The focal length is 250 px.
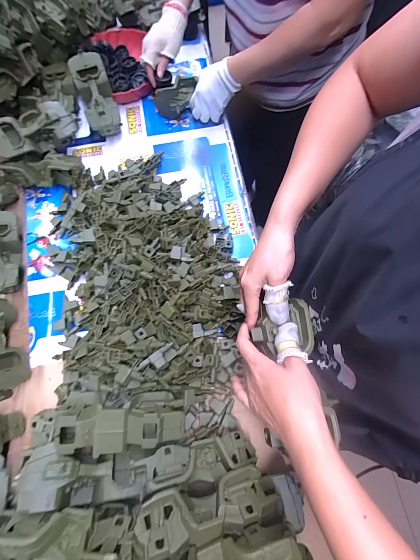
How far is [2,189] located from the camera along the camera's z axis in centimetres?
54.0

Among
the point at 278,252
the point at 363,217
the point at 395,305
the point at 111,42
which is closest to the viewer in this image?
the point at 395,305

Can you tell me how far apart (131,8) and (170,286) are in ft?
2.749

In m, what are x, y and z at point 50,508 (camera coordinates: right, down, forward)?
(-0.208, 0.297, 0.323)

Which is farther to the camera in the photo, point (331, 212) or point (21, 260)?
point (21, 260)

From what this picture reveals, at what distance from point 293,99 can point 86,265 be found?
62.0cm

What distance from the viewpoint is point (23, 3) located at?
22.77 inches

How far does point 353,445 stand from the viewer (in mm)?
296

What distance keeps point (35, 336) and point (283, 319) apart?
49.9cm

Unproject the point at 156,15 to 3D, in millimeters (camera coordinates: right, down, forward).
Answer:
(-148, -735, 690)

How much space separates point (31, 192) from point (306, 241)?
0.653 meters

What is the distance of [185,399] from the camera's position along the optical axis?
1.338 feet

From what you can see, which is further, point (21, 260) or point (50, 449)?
point (21, 260)

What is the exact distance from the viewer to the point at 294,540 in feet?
0.925

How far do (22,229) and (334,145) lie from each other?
63.3cm

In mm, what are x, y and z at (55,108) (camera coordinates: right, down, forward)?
(-337, -376, 544)

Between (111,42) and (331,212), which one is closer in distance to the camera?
(331,212)

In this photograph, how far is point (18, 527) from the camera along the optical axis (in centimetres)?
31.1

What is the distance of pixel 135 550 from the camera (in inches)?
11.55

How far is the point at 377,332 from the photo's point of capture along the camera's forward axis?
174mm

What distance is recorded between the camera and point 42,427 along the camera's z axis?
0.396 metres

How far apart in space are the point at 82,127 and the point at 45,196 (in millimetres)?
221

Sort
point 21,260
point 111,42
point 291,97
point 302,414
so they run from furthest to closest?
point 111,42, point 291,97, point 21,260, point 302,414
